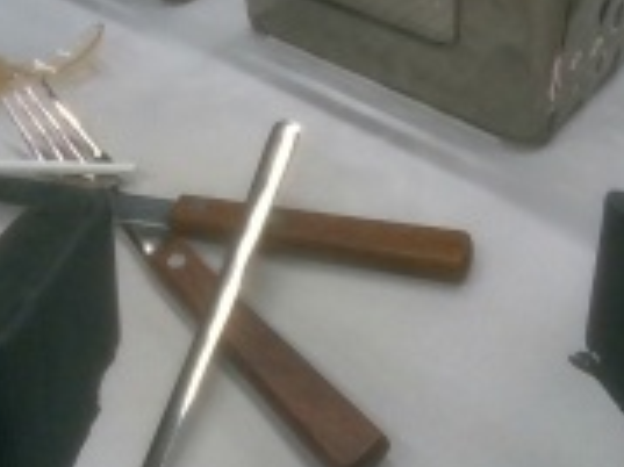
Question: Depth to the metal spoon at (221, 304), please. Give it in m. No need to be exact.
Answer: 0.22

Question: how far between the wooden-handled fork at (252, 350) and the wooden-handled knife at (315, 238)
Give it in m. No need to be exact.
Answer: 0.04

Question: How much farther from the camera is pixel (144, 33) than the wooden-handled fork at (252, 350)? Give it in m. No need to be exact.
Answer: 0.14

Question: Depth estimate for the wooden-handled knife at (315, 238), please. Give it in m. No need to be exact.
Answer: 0.24

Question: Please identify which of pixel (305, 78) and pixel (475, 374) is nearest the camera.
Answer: pixel (475, 374)

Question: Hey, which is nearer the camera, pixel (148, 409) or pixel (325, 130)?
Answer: pixel (148, 409)

